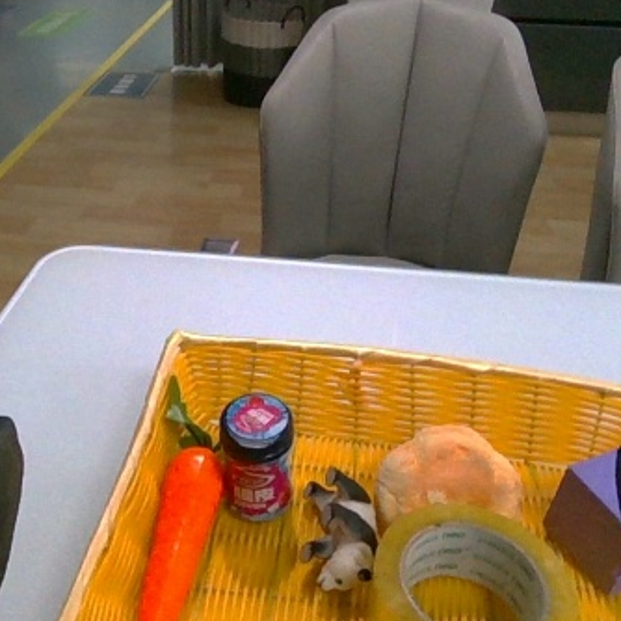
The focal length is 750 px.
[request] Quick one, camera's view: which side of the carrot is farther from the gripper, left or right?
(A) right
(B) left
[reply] (B)
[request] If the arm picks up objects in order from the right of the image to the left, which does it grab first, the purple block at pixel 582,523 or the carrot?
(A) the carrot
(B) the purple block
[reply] (B)
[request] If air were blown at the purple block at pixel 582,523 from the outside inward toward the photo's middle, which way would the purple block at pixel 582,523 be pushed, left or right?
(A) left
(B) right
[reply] (A)
